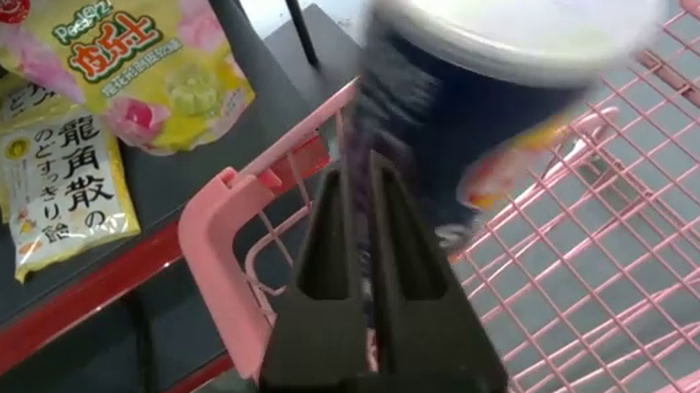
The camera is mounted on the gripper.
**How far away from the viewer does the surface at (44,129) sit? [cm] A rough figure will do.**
45 cm

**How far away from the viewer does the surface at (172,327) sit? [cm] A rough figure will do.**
80 cm

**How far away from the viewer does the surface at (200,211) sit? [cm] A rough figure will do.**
19 cm

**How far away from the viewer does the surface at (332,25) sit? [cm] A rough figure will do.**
107 cm

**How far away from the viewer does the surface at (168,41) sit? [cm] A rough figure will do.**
35 cm

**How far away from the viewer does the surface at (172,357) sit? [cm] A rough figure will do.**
79 cm

